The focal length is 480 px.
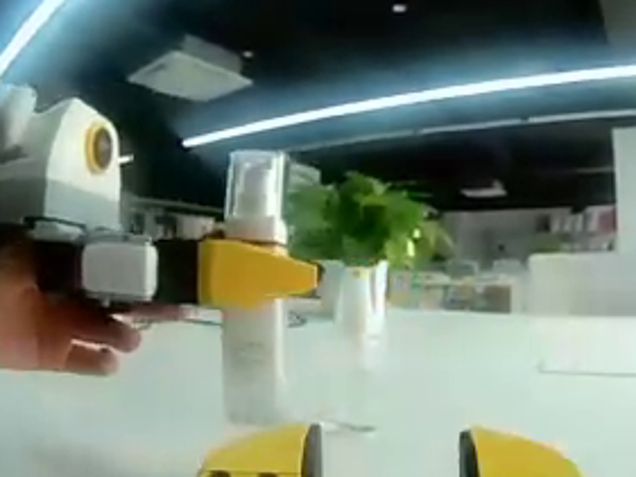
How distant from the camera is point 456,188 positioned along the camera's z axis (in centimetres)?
544.3

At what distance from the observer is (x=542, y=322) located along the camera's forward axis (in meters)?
0.99

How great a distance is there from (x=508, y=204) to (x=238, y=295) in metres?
5.52

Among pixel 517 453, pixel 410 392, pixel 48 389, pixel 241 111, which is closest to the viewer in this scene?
pixel 517 453

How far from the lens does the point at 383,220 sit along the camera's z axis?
95.8cm

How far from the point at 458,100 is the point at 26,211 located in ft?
15.06

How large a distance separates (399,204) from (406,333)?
26.2cm

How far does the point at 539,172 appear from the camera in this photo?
16.787ft

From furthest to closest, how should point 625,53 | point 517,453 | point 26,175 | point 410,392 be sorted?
point 625,53 > point 410,392 > point 26,175 > point 517,453

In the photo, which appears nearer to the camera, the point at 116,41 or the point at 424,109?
the point at 116,41

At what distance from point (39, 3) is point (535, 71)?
4.13 m

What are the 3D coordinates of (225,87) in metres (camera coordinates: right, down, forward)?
(-0.912, -1.401, 4.339)

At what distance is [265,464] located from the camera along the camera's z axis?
95 mm

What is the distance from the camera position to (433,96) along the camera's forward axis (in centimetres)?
419.8

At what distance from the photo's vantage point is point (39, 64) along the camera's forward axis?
400.0 cm

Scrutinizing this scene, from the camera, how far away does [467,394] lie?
0.44 meters

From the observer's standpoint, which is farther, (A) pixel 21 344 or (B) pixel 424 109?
(B) pixel 424 109

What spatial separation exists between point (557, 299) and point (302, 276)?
1136mm

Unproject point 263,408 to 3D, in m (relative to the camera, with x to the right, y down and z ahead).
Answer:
(-0.027, 0.076, 0.208)

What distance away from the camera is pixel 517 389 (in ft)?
1.46

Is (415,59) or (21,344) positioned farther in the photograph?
(415,59)

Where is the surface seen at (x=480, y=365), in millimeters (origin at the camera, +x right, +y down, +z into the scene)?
(203, 166, 578)

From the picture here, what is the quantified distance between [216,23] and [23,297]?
12.372 ft
